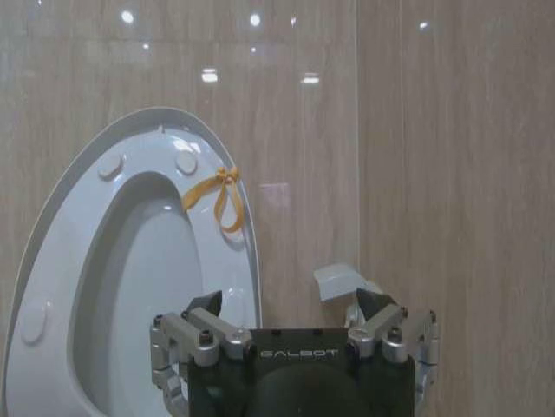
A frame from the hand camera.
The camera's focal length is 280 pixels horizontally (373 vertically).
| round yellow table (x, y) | can't see any round yellow table |
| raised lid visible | yes |
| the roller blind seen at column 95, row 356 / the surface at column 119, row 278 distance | no roller blind in view |
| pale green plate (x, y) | not visible |
